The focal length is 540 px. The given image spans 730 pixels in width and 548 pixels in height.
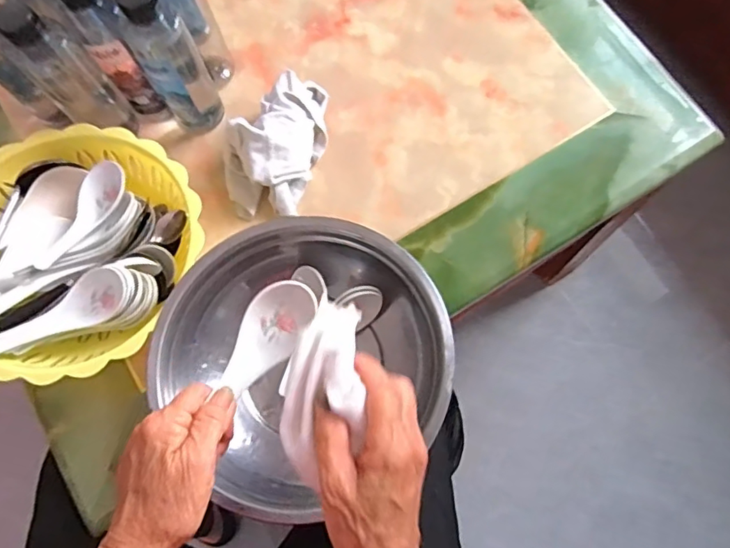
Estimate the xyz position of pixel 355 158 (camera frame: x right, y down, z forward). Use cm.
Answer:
(-1.0, -12.9, 61.2)

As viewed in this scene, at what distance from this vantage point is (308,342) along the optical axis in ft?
1.177

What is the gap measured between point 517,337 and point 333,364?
738 millimetres

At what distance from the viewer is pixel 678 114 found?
0.608 m

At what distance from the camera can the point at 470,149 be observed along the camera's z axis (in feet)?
1.989

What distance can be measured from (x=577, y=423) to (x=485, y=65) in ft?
1.944

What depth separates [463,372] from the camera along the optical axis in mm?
1070

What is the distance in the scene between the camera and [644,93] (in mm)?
616

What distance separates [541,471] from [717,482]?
1.526ft

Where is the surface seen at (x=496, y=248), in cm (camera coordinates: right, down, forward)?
(14.3, -2.7, 57.6)

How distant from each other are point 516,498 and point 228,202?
2.309 feet

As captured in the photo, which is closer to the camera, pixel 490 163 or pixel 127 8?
pixel 127 8

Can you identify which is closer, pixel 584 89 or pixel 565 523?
pixel 584 89

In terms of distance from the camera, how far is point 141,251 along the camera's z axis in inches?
21.71

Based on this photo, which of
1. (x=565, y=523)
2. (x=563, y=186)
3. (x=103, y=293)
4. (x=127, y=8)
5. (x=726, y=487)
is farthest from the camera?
(x=726, y=487)

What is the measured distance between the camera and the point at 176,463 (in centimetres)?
33.2

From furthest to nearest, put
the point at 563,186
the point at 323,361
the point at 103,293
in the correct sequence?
the point at 563,186 → the point at 103,293 → the point at 323,361

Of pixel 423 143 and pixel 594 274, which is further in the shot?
pixel 594 274

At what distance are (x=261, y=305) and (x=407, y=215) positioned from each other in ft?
0.805

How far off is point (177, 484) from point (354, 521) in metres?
0.106

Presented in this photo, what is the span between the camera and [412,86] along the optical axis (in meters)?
0.631

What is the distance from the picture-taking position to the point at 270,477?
1.627ft

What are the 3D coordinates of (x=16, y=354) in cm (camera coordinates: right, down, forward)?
(-31.5, 7.3, 52.1)
